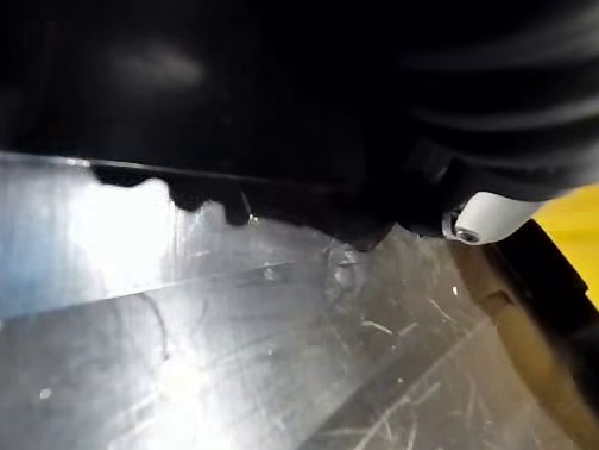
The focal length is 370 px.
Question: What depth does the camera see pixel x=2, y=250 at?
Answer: roughly 0.059 metres

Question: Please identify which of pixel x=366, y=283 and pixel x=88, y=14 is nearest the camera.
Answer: pixel x=88, y=14

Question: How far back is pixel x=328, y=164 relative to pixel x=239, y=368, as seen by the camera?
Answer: roughly 0.026 metres

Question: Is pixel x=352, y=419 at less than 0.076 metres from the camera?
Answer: nope

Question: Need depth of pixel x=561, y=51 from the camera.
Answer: roughly 0.066 metres

